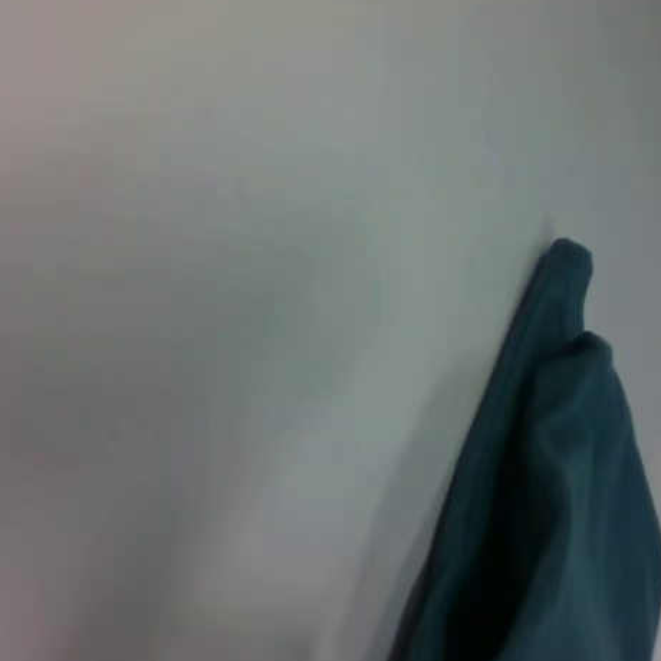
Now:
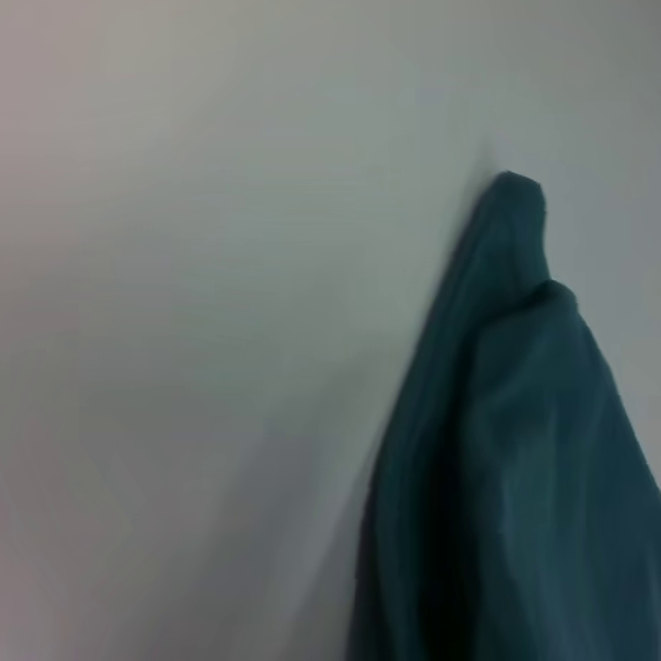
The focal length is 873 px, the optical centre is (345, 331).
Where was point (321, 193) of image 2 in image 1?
[447, 240]
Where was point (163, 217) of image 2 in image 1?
[364, 247]
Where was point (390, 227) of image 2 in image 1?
[483, 273]
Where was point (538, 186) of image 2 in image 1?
[589, 253]
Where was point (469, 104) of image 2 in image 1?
[541, 180]
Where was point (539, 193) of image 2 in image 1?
[589, 259]
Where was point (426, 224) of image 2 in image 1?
[505, 274]
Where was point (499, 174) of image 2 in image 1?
[558, 240]
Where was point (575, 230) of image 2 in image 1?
[599, 294]
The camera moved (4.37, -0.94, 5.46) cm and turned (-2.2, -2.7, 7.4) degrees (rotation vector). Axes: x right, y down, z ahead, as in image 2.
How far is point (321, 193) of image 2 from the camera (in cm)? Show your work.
Same point in image 1: (447, 240)
Lens distortion: small
With the camera's turn undone = (447, 240) rotated by (2.2, 2.7, -7.4) degrees = (475, 190)
Parallax in x = 475 - 321 = 154 px
Pixels from centre = 475 - 345 = 130 px
Depth = (focal length * move right - pixels from centre * move ahead) / parallax = (873 * 4.37 - 130 * 5.46) / 154 = (3815.01 - 709.8) / 154 = 3105.21 / 154 = 20.2 cm
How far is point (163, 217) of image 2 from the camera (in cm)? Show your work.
Same point in image 1: (364, 247)
Lens distortion: small
With the camera's turn undone = (364, 247) rotated by (2.2, 2.7, -7.4) degrees = (392, 209)
Parallax in x = 392 - 163 = 229 px
Pixels from centre = 392 - 345 = 47 px
Depth = (focal length * move right - pixels from centre * move ahead) / parallax = (873 * 4.37 - 47 * 5.46) / 229 = (3815.01 - 256.62) / 229 = 3558.39 / 229 = 15.5 cm
